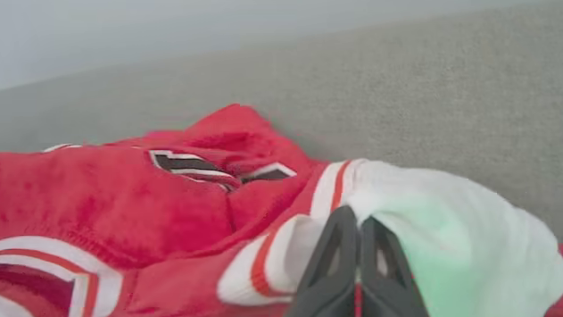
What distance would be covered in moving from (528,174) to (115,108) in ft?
1.196

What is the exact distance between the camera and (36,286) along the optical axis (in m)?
0.221

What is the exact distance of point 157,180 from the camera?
0.224 meters

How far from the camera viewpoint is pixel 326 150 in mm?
294

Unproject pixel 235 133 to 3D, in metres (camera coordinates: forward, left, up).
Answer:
(0.287, 0.029, 0.016)

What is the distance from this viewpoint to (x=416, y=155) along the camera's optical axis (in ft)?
0.855

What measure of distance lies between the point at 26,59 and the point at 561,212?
0.824 metres

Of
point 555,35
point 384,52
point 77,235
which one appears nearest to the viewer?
point 77,235

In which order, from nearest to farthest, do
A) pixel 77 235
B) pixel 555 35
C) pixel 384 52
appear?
pixel 77 235
pixel 555 35
pixel 384 52

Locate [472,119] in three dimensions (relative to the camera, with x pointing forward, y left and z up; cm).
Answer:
(25.9, -11.7, 2.4)

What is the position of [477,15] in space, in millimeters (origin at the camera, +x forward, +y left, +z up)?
(317, -149, 109)

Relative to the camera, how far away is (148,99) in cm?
42.5

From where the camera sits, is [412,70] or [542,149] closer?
[542,149]

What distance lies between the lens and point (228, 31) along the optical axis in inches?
24.70

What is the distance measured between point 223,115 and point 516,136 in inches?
7.50

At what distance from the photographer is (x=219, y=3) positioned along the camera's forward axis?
1.919ft

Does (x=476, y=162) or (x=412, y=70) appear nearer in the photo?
(x=476, y=162)

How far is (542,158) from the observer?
22.6 cm

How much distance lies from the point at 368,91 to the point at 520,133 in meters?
0.110

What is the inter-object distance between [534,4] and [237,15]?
0.392m

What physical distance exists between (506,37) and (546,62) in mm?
38

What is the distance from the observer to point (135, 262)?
0.215 meters
